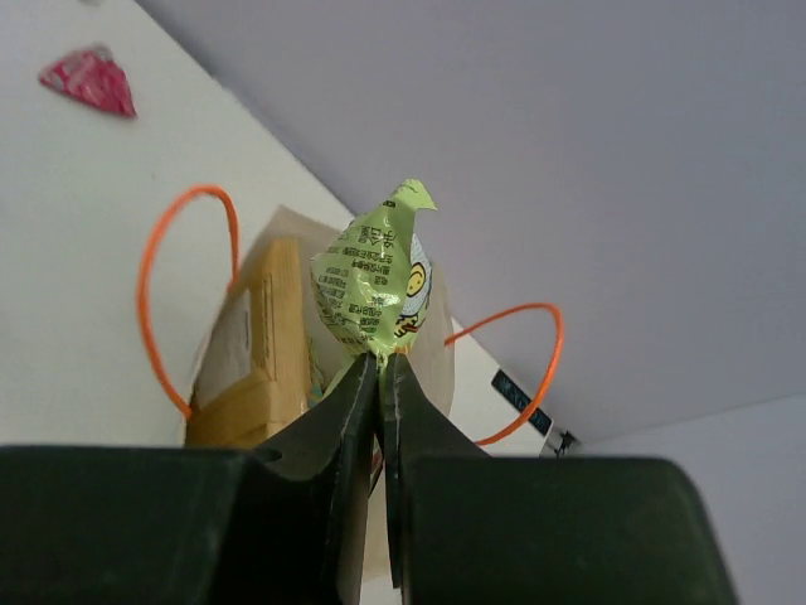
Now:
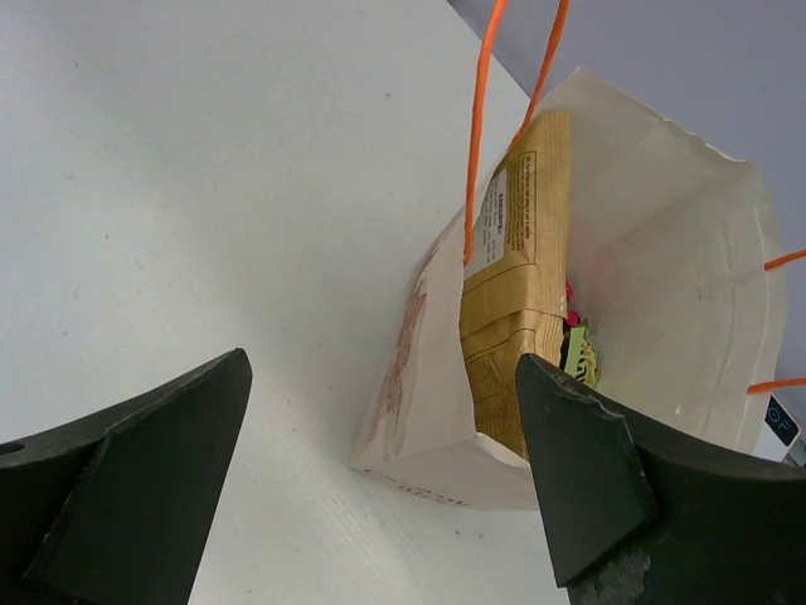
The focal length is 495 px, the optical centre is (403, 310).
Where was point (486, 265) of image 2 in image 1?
[238, 379]
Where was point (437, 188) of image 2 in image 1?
[221, 262]
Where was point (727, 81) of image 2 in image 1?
[454, 160]
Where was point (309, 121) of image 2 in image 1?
[71, 209]
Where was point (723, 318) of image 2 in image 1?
[439, 389]
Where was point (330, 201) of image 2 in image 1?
[105, 291]
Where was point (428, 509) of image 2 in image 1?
hidden
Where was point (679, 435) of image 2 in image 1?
on the gripper
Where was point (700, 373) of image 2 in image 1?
hidden
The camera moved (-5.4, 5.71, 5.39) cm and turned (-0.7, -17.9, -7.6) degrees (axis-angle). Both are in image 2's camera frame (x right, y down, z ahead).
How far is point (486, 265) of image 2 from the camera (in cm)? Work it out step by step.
Match in image 1: (238, 379)
Lens distortion: small
Without the rotation = (238, 379) rotated by (0.7, 17.9, 7.6) degrees = (391, 358)
Parallax in x = 391 - 486 = -95 px
Pixels from centre = 391 - 403 = -12 px
Depth = (focal length · move right - pixels from centre · move ahead) / parallax = (495 · (-5.4) - (-12) · 5.39) / (-95) = (-2673 - (-64.68)) / (-95) = -2608.32 / (-95) = 27.5 cm
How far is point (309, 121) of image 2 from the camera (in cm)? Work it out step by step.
Match in image 1: (71, 209)
Lens distortion: small
Without the rotation = (71, 209) rotated by (0.7, 17.9, 7.6) degrees = (274, 189)
Parallax in y = 189 - 121 = 68 px
Pixels from centre = 189 - 310 = -121 px
Depth = (focal length · move down - pixels from centre · move ahead) / parallax = (495 · 5.71 - (-121) · 5.39) / 68 = (2826.45 - (-652.19)) / 68 = 3478.64 / 68 = 51.2 cm
